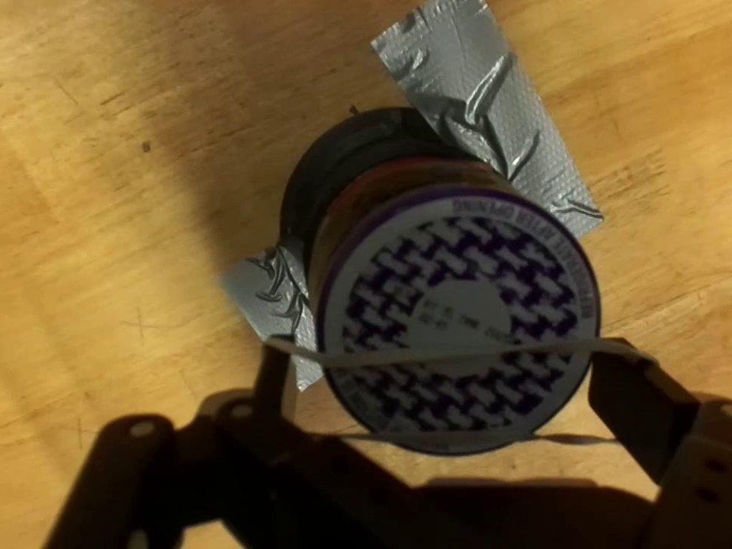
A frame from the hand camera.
Operator: Can you tell how far pixel (617,236) is from the camera? Reply in plain English.
Robot: The depth of pixel (617,236) is 10.6 in.
Operator: Can you tell how far pixel (539,215) is from the camera? Reply in plain English.
Robot: The depth of pixel (539,215) is 4.9 in.
Operator: Can you tell how far pixel (655,242) is from the camera? Reply in plain English.
Robot: The depth of pixel (655,242) is 10.7 in.
Operator: Can you tell how far pixel (397,234) is from the camera? Reply in plain English.
Robot: The depth of pixel (397,234) is 4.9 in.
Operator: Can you tell how far pixel (573,331) is from the camera? Reply in plain English.
Robot: The depth of pixel (573,331) is 5.3 in.
Operator: Can you tell how far pixel (714,503) is from the camera? Reply in plain English.
Robot: The depth of pixel (714,503) is 3.3 in.
